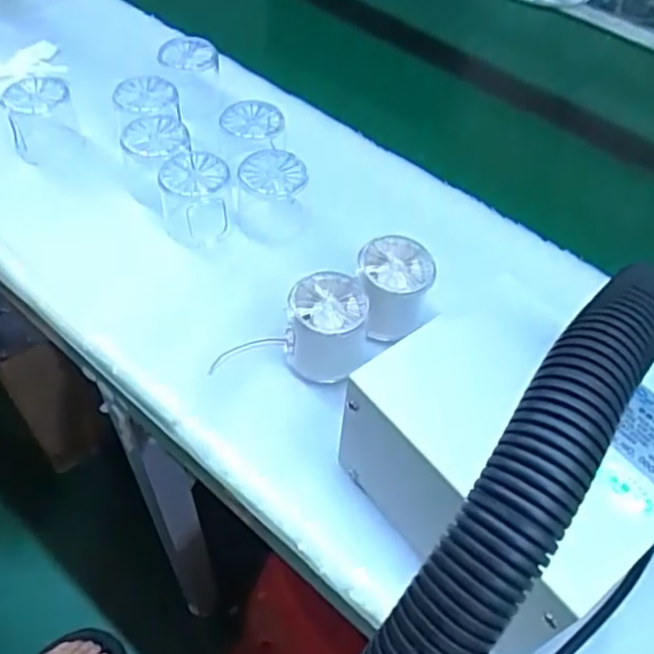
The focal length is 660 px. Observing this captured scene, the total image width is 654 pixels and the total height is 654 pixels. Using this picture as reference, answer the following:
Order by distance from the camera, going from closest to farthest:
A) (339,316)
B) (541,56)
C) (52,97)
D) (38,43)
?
1. (339,316)
2. (52,97)
3. (38,43)
4. (541,56)

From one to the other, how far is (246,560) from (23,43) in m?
0.806

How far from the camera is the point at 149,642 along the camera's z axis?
1.118m

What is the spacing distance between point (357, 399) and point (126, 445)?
0.333m

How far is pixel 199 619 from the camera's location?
1.125 meters

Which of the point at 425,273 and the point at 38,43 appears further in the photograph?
the point at 38,43

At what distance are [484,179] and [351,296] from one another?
64.5 cm

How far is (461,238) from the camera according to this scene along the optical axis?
62.3 cm

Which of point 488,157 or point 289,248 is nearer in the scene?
point 289,248

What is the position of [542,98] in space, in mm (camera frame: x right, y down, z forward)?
(269, -285, 828)

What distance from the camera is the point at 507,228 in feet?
2.006

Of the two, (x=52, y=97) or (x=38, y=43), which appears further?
(x=38, y=43)

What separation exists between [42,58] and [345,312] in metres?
0.493

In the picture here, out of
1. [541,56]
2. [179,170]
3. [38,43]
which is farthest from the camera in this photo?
[541,56]

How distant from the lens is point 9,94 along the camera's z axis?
597 mm

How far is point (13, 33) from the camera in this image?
2.426ft

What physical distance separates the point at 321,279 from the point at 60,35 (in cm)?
49.4

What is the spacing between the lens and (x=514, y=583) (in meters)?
0.181

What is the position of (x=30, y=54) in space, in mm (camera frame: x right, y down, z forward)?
(-313, -287, 699)

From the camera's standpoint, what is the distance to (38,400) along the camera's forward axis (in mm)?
984

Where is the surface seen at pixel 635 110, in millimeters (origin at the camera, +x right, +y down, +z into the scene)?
(621, -435, 1336)

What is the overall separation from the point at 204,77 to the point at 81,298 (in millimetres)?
257

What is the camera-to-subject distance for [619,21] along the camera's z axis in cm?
85.5
